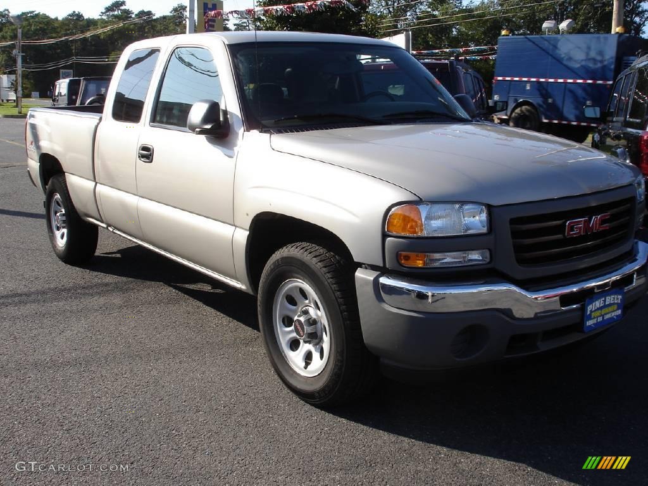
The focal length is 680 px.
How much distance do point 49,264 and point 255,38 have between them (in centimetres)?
320

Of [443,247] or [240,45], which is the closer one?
[443,247]

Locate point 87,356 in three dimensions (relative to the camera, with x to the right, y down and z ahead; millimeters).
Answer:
(-1451, 697, 4160)

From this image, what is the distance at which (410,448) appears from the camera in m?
3.11

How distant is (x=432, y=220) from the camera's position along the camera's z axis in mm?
2896

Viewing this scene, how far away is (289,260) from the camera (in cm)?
341

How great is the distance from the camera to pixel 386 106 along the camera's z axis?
169 inches

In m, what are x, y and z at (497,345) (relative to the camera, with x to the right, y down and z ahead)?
(0.75, 0.45, 2.95)

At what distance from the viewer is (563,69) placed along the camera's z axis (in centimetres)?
1752

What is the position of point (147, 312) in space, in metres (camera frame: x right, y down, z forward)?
(-1.29, 0.51, 4.96)

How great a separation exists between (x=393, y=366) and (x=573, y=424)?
98 cm

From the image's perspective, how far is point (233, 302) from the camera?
5.18 metres

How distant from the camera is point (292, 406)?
3537 mm

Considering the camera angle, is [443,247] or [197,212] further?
[197,212]

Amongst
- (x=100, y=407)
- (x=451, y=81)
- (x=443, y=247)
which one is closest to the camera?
(x=443, y=247)

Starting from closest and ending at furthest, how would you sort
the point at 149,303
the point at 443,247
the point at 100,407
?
the point at 443,247, the point at 100,407, the point at 149,303

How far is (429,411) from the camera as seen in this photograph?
136 inches

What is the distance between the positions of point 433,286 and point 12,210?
7376 millimetres

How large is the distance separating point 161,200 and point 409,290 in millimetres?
2216

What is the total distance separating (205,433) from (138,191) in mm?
2091

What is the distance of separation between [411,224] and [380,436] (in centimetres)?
105

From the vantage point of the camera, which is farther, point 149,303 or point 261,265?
point 149,303

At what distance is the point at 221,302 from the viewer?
5188 millimetres
